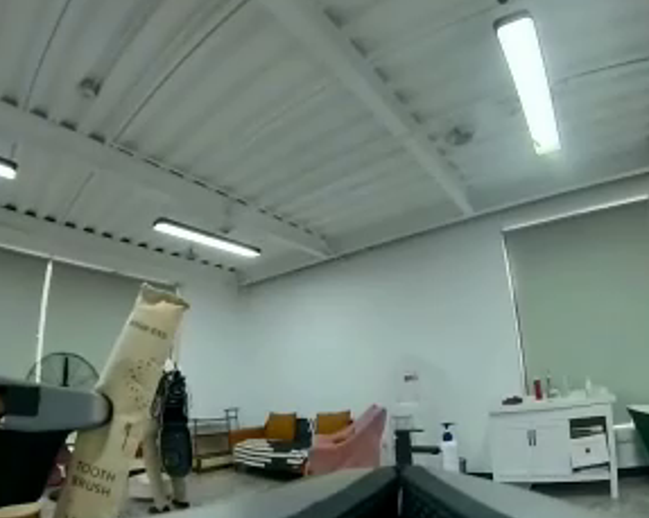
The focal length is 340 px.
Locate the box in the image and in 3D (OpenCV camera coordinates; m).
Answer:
(127, 401), at (-0.163, 0.108, 0.252)

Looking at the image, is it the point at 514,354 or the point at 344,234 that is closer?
the point at 514,354

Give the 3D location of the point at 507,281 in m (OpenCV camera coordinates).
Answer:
(1.790, 0.195, 3.035)

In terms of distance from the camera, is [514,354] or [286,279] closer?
[514,354]

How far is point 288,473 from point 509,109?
4073 mm

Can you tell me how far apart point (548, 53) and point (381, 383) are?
3.389 meters

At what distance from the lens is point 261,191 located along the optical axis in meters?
3.281

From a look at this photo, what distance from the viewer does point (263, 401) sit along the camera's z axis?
15.329 feet

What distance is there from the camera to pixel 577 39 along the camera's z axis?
1.505 meters

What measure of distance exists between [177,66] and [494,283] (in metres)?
3.147

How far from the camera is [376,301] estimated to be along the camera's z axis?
3939 millimetres

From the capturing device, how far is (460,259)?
3432mm

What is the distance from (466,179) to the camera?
9.882 ft

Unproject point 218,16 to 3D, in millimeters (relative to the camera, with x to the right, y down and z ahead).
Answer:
(-588, -1245, 1629)

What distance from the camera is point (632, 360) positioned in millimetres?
2107

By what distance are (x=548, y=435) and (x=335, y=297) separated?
9.621 feet

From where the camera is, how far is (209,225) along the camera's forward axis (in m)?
3.928

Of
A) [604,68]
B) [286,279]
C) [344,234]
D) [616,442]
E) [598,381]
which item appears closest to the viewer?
[604,68]
